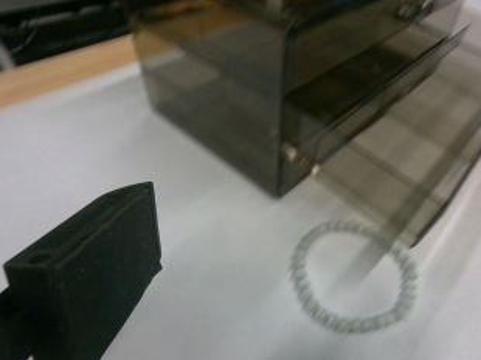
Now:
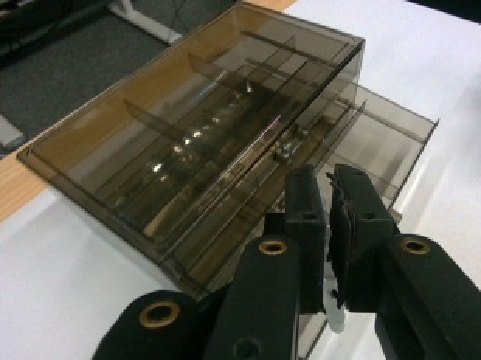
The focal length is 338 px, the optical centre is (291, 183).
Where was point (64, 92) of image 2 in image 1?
hidden
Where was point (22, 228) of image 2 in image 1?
[72, 100]
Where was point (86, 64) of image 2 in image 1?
hidden
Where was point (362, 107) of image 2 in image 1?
[460, 34]
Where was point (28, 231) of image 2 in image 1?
[78, 103]
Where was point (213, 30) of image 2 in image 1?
out of view
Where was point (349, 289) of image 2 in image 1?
on the gripper
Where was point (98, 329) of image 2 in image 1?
hidden
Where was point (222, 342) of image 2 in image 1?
on the gripper
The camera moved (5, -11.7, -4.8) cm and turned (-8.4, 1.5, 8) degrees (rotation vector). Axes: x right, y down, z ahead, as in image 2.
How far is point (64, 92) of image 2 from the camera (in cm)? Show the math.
Same point in image 1: hidden, so can't triangulate
Depth by eye ≈ 137.8 cm
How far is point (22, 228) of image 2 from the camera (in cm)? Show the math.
Same point in image 1: (72, 100)
Lens distortion: small
With the camera's turn undone = (72, 100) rotated by (8.4, -1.5, -8) degrees = (36, 78)
Shift in y = 78 - 228 = -150 px
Pixels from centre = 78 - 183 = -105 px
Depth = (focal length × move down - pixels from centre × move ahead) / shift = (338 × (-11.7) - (-105) × (-4.8)) / (-150) = (-3954.6 - 504) / (-150) = -4458.6 / (-150) = 29.7 cm
